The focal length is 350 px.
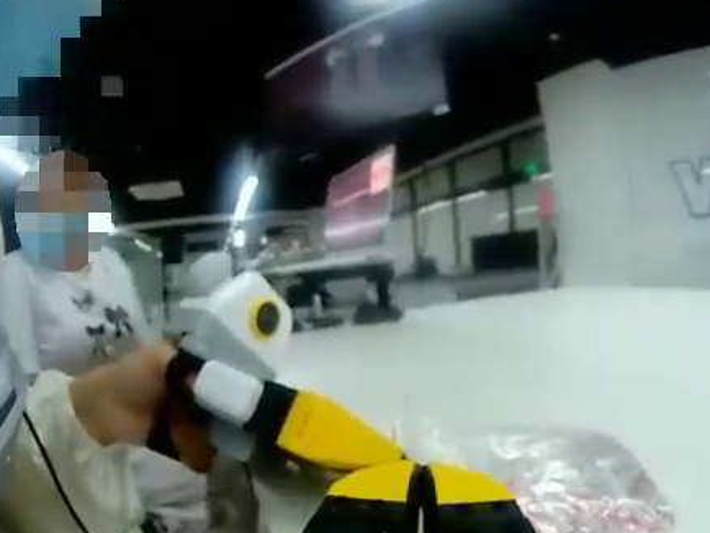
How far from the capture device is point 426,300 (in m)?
2.561

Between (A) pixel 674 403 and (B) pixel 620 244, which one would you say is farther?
(B) pixel 620 244

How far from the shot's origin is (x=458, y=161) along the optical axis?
14.371 ft

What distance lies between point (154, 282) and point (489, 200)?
4.243 m

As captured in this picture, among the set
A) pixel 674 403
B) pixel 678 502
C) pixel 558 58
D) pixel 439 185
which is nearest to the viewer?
pixel 678 502

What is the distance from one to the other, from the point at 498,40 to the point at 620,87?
1.150 m

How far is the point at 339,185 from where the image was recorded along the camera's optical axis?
974 millimetres

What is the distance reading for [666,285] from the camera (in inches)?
73.18

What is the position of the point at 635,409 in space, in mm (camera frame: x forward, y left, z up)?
(170, -196, -98)

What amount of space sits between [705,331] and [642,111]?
110.45 inches

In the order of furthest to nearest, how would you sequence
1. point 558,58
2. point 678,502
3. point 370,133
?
point 558,58 > point 370,133 > point 678,502

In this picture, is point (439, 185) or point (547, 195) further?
point (439, 185)

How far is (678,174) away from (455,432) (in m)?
2.945

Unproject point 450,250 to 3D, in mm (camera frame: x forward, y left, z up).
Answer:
(4579, -1290, 222)

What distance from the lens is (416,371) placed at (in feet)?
1.115

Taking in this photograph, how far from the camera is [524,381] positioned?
0.888 ft

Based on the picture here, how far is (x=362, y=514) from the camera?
7.0 centimetres

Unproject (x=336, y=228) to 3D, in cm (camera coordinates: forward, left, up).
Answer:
(95.9, 5.3, 10.7)

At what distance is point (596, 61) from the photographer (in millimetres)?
2119

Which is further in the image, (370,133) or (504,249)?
(504,249)

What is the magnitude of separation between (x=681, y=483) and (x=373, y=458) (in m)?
0.155

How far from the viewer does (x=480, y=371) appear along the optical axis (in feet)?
1.031

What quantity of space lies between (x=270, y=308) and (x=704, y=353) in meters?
0.436
